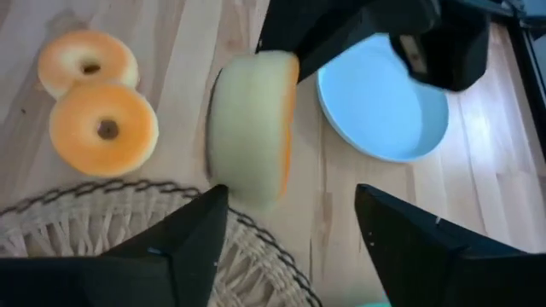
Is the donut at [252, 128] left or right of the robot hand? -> left
